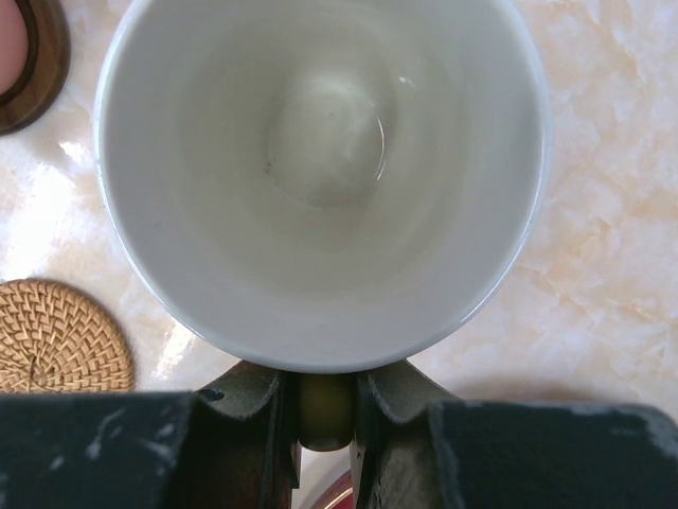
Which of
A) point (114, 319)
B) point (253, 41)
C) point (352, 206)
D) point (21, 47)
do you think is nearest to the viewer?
point (253, 41)

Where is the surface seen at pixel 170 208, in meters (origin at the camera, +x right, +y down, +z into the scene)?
(-0.036, -0.011, 0.089)

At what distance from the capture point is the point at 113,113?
0.241 feet

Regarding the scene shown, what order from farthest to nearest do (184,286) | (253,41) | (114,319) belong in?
(114,319) → (253,41) → (184,286)

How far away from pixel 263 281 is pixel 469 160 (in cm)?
5.7

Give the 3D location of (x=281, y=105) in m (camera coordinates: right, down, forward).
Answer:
(-0.021, -0.055, 0.151)

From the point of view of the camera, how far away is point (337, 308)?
9.5 centimetres

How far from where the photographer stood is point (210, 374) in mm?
226

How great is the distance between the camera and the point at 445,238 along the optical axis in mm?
98

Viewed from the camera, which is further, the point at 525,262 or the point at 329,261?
the point at 525,262

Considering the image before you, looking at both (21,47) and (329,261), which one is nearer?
(329,261)

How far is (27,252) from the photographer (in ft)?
0.68

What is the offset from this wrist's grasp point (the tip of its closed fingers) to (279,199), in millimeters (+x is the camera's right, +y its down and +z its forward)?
(-18, -41, 1)

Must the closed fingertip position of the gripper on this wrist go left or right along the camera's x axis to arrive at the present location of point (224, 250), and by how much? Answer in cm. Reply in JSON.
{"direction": "left", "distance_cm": 2.4}

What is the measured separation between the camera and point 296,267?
11.2 centimetres

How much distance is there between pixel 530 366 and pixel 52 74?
284mm

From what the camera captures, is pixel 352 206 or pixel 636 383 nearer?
pixel 352 206

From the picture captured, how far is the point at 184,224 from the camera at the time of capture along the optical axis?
0.09 meters

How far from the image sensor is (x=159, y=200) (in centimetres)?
8.6

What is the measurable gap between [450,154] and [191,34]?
66 mm

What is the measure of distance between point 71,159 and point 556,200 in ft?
0.81

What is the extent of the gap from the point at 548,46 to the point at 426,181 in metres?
0.14

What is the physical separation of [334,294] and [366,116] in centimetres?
8.8

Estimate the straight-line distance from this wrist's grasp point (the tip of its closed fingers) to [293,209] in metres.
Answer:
0.04

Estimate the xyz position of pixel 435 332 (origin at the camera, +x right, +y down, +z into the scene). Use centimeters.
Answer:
(1.9, 1.5, 8.2)

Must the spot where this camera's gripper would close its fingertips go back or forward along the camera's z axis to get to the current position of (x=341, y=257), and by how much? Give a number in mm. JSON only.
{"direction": "back", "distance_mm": 29}

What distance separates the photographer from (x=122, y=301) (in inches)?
8.47
